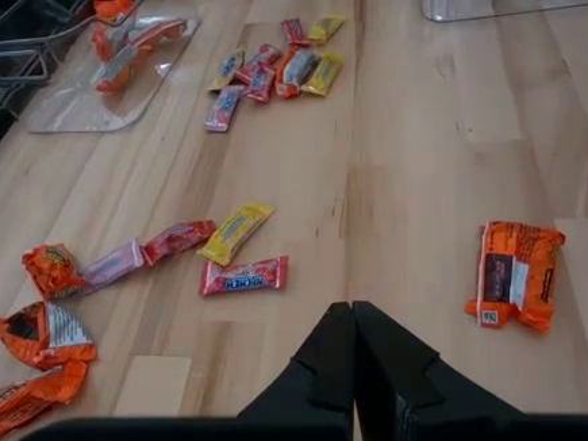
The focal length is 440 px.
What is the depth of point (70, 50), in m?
0.568
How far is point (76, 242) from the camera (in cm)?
35.8
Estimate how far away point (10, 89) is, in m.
0.437
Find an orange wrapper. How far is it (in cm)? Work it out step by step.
Pixel: (6, 410)
Edges: (5, 388), (20, 425)
Span in pixels = sqrt((20 - 5)^2 + (425 - 388)^2) = 40 px
Physical span ≈ 2.5 cm
Distance = focal length * physical span / span in pixels = 440 * 2.5 / 40 = 27.5 cm
